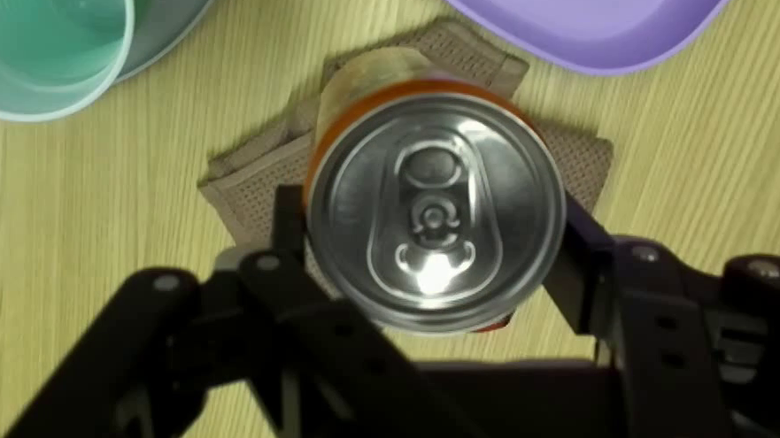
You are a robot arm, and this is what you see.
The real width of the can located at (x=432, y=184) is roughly 0.056 m.
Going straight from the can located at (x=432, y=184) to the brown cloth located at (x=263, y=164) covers 0.251 m.
